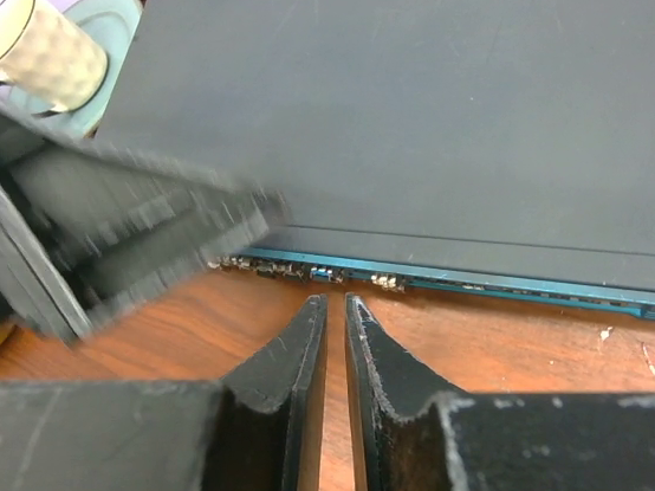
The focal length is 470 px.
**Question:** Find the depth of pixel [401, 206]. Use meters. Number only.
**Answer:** 0.254

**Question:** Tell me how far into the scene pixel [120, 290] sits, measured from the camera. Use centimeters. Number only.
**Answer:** 15.3

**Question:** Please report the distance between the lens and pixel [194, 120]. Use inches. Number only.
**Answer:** 14.0

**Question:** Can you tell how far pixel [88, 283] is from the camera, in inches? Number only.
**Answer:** 6.0

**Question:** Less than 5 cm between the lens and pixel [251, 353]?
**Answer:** nope

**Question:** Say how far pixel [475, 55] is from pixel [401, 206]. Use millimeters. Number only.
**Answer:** 98

